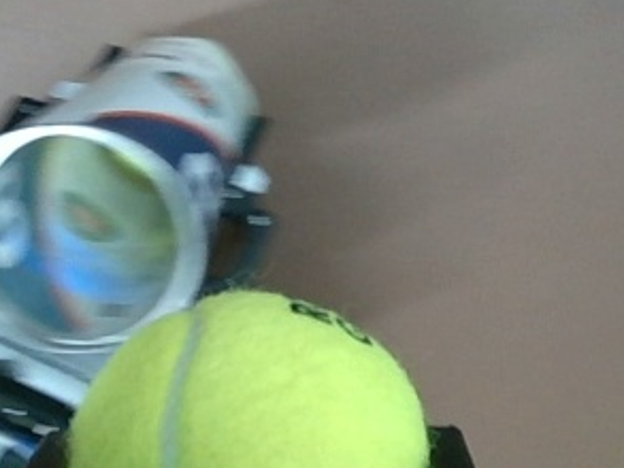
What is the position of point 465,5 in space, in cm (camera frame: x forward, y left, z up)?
(41.9, -7.9, 11.9)

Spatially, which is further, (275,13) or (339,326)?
(275,13)

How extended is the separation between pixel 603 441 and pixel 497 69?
243mm

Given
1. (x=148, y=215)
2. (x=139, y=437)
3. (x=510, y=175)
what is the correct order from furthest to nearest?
(x=510, y=175)
(x=148, y=215)
(x=139, y=437)

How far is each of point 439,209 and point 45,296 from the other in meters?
0.243

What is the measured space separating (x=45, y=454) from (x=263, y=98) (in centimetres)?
31.4

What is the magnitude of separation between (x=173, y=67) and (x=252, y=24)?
0.101m

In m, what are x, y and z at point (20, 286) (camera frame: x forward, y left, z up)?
(0.278, 0.098, -0.017)

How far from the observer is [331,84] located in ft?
1.428

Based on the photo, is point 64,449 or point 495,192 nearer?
point 64,449

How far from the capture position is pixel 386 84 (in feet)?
1.426

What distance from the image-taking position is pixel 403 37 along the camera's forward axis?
0.426 meters

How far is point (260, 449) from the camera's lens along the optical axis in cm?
12.2

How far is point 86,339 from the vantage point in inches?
10.96

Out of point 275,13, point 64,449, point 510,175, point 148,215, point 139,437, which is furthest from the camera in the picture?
point 510,175

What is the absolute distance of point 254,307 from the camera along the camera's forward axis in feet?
0.465

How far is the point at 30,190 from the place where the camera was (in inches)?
11.25

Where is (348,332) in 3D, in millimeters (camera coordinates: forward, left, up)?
(146, -6, -17)

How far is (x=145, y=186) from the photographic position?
0.293 m

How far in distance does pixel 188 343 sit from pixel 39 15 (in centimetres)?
34.3

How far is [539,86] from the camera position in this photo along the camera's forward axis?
433mm

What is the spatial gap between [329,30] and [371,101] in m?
0.044

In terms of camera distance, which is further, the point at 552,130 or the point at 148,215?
the point at 552,130
